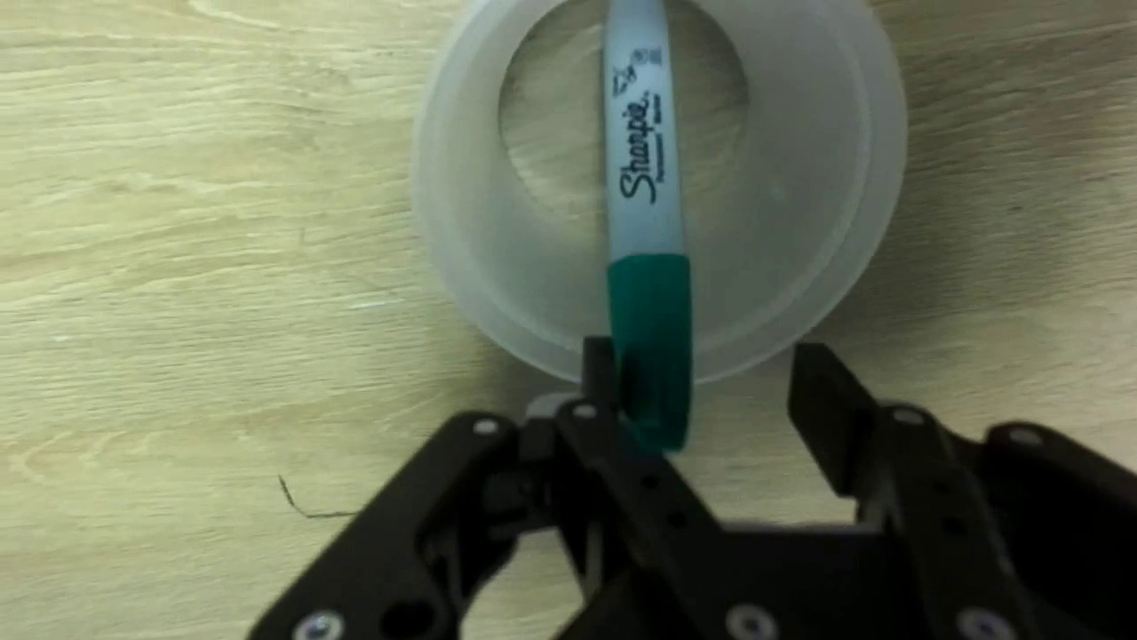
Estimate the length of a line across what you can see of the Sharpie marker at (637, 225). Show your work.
Physical size: about 2.1 cm
Endpoints: (607, 226), (683, 224)
Size in the image = sqrt((683 - 607)^2 + (226 - 224)^2) = 76 px
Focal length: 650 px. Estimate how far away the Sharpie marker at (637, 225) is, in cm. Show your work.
Depth = focal length * physical size / size in the image = 650 * 2.1 / 76 = 18.0 cm
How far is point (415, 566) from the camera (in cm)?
8.5
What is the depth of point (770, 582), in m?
0.077
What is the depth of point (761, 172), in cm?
20.9
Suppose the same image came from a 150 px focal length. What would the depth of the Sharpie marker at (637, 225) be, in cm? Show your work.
Depth = focal length * physical size / size in the image = 150 * 2.1 / 76 = 4.1 cm
